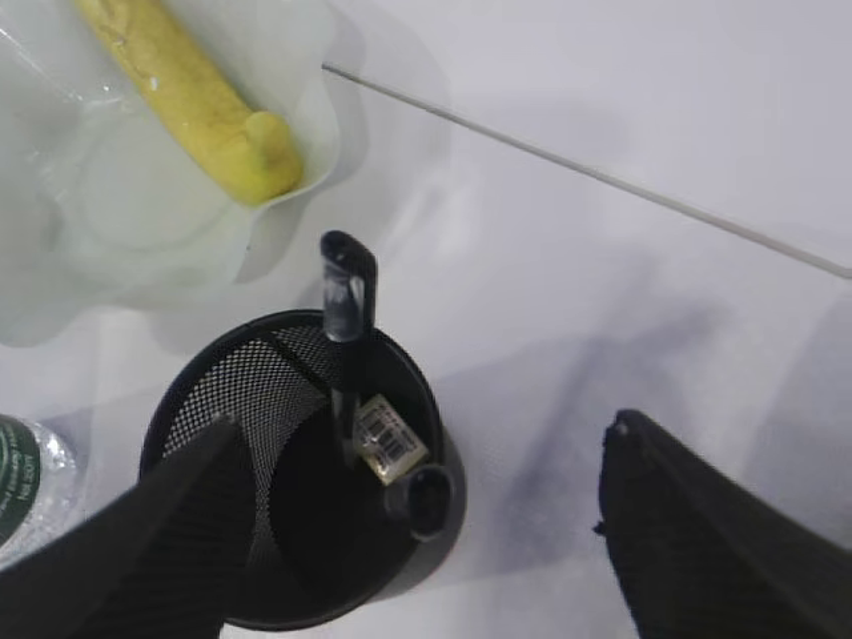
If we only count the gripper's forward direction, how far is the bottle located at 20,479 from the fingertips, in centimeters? About 10.2 cm.
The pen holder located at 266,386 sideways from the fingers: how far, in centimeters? Approximately 5.2 cm to the left.
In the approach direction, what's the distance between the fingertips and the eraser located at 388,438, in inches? Close to 4.5 in.
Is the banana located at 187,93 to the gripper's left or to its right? Left, I think.
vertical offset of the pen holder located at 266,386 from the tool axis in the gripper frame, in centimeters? Go 5.0 cm down.
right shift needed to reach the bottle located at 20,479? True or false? False
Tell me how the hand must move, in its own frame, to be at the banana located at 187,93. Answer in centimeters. The hand-frame displacement from the fingertips to the banana located at 187,93 is 10.9 cm to the left, 3.0 cm up and 23.2 cm forward.
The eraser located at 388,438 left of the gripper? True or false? True
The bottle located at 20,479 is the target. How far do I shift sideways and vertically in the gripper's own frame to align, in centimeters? It's 15.0 cm to the left and 9.4 cm down.
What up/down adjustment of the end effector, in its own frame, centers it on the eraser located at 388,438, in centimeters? You'd move 8.7 cm down.
